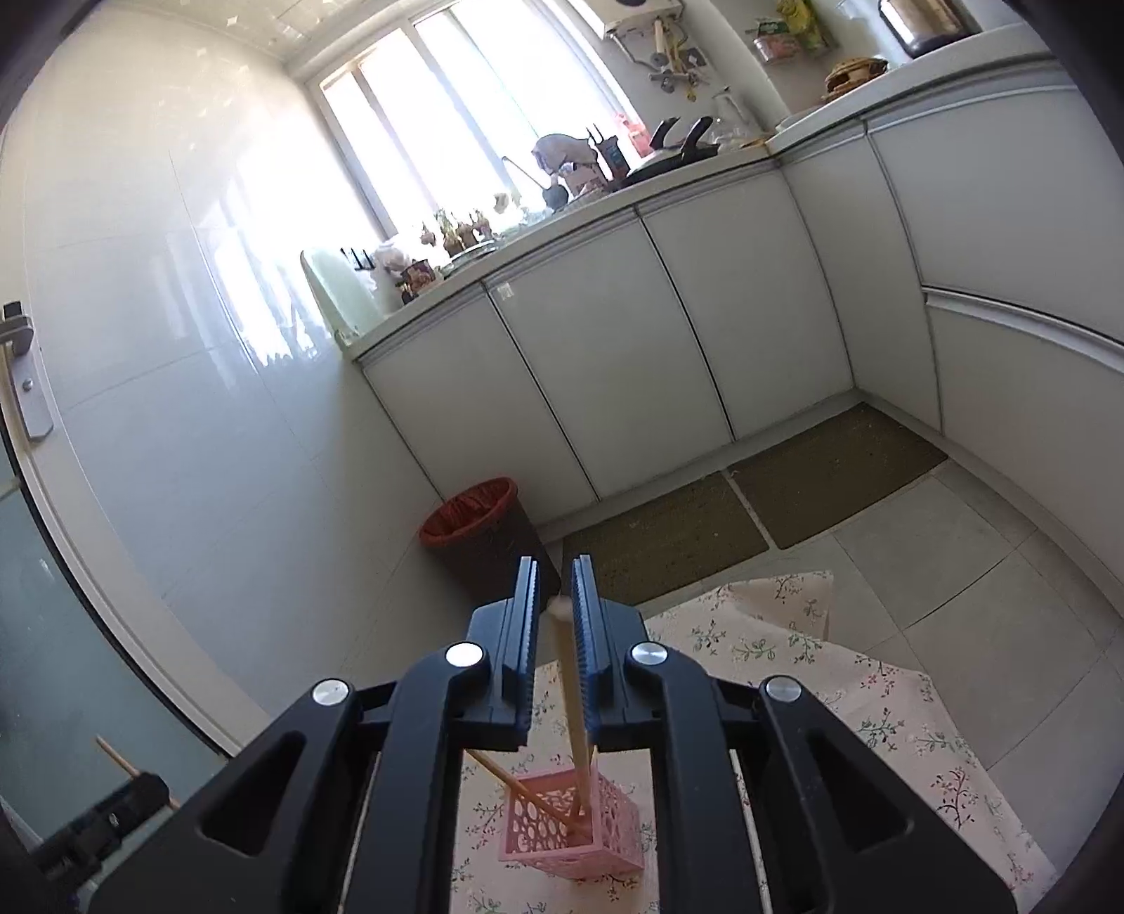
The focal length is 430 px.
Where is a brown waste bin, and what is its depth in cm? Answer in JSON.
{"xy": [478, 534], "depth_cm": 89.4}
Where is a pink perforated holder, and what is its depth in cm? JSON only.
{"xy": [525, 826], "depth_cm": 23.8}
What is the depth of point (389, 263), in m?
1.396
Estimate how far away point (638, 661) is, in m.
0.076
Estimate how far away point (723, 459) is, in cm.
111.9
